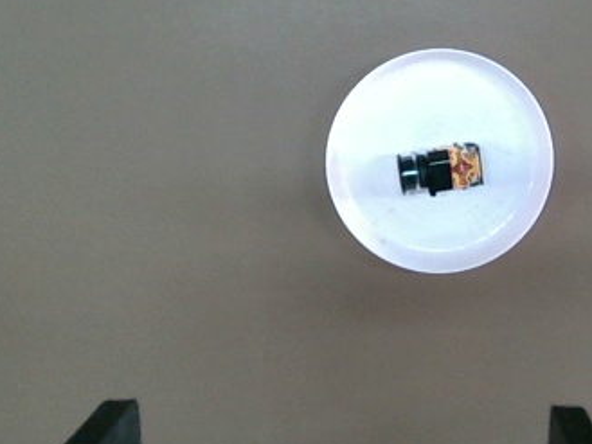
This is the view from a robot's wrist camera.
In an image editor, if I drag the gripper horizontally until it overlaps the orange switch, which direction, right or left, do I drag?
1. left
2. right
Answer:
2
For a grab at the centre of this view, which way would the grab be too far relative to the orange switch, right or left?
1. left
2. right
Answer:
1
